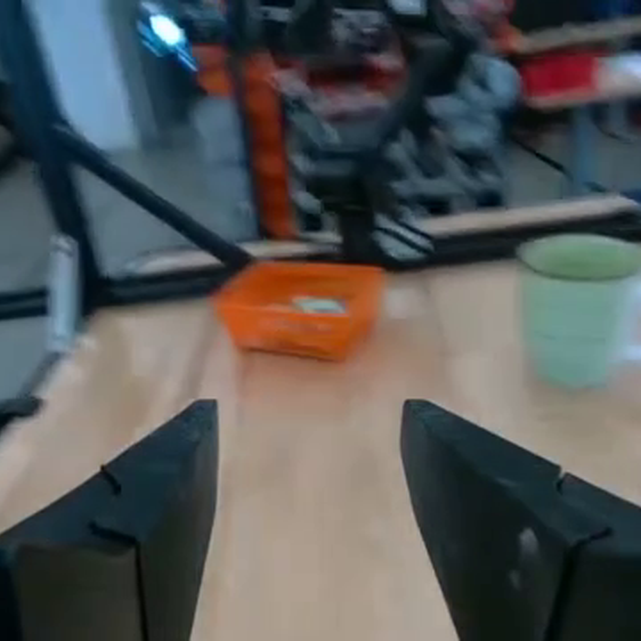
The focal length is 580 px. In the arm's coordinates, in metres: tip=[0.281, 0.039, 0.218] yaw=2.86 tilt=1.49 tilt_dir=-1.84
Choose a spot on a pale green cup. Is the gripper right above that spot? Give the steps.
Pale green cup: pixel (588, 291)
Spot straight below the gripper: below the image
Offset right in the image ≈ 0.205 m
Offset up in the image ≈ 0.284 m
Image right, in the arm's axes = (cos(yaw), sin(yaw)) = (cos(2.86), sin(2.86)) = (-0.961, 0.278)
Image up, in the arm's axes = (-sin(yaw), cos(yaw)) = (-0.278, -0.961)
Move = offset right · image right + offset up · image up = 0.205 · (-0.961, 0.278) + 0.284 · (-0.278, -0.961) = (-0.276, -0.216) m
New position = tip + move = (0.281, 0.039) + (-0.276, -0.216) = (0.005, -0.177) m
Distance to move = √((-0.276)² + (-0.216)²) = 0.350 m
Lined up (within 0.02 m)? 0.350 ≥ 0.02, so no
